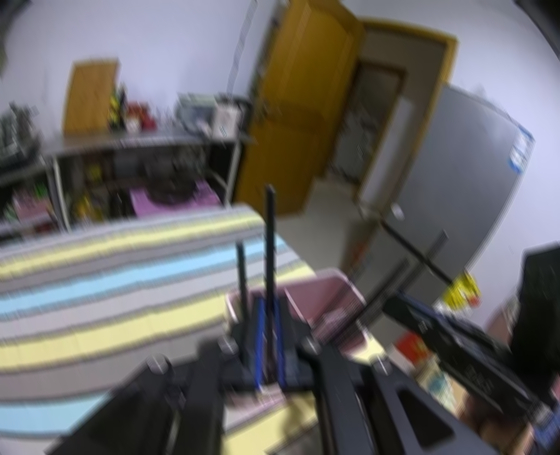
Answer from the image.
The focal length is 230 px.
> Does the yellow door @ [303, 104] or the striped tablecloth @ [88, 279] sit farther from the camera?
the yellow door
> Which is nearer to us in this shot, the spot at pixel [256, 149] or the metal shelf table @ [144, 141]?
the metal shelf table @ [144, 141]
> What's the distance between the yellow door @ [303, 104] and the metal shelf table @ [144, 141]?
43.6 in
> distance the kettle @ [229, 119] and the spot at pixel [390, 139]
87.9 in
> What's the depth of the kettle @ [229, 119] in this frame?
43.6 in
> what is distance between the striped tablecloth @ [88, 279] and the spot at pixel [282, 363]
15.5 in
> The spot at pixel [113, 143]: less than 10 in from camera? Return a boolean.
false
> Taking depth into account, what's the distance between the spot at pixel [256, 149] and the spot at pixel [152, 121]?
27.8 in
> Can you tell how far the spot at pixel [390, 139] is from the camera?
98.1 in
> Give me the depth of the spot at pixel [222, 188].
57.9 in
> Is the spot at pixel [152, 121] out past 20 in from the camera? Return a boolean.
true
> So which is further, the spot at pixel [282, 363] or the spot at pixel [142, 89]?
the spot at pixel [142, 89]
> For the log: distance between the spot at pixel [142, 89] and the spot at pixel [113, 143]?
20.7 in
